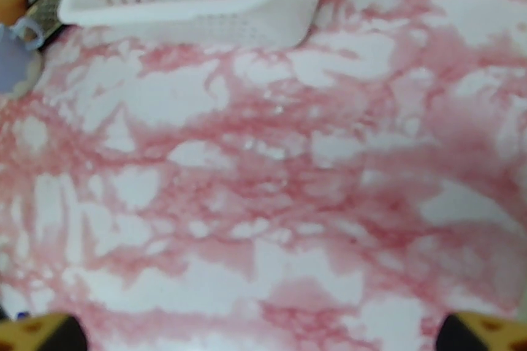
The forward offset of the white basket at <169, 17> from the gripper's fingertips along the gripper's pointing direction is 21.1 centimetres.
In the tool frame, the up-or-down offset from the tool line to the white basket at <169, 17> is 4.3 centimetres up.
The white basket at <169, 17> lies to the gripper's left.
